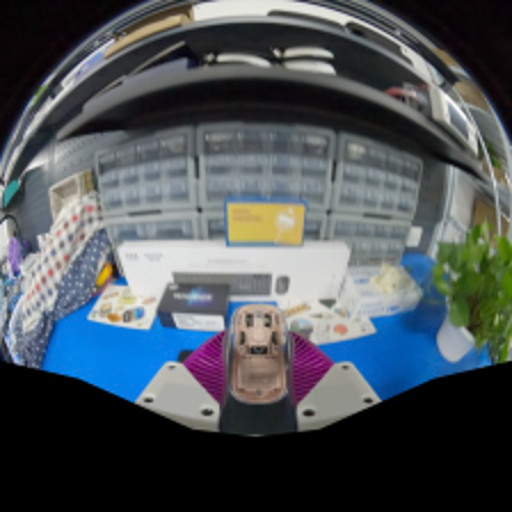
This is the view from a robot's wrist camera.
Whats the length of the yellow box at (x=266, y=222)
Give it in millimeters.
That's around 144 mm.
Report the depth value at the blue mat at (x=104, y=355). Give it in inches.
It's 11.1 in away.
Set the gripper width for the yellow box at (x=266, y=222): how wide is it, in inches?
It measures about 3.2 in.
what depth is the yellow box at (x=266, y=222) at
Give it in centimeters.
The yellow box at (x=266, y=222) sits about 37.3 cm away.
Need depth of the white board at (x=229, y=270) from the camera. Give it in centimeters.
Roughly 42.4 cm from the viewpoint.
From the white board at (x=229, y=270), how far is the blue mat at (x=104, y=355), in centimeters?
It's about 35.0 cm.
